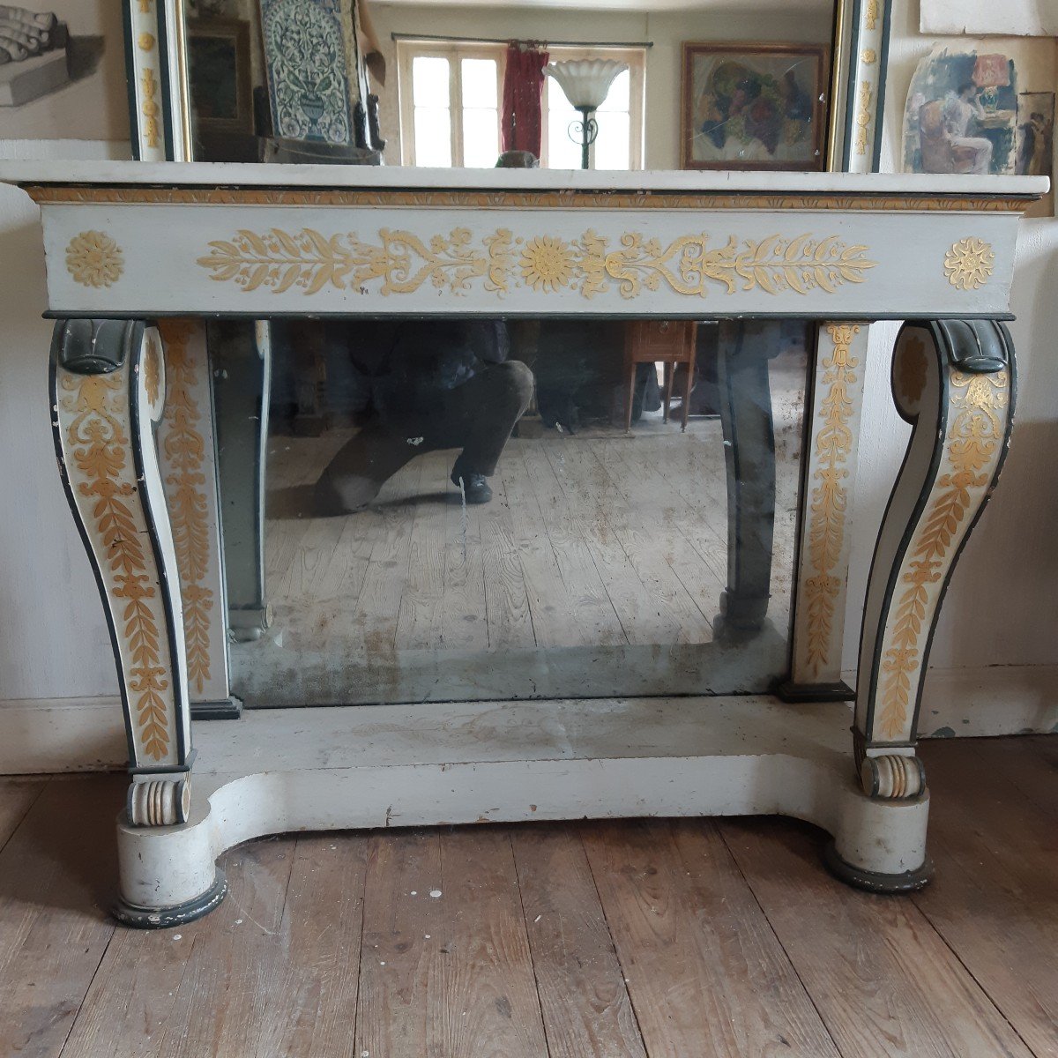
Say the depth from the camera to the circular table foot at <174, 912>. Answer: 1.99m
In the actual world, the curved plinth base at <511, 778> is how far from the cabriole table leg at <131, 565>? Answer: 0.61m
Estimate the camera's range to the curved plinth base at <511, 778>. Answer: 2.16m
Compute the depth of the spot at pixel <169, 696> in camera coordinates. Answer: 1.95m
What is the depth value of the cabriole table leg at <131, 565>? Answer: 1.89m
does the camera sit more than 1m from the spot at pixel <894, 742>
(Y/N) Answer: Y
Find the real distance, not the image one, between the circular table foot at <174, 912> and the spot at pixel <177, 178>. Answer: 0.91m
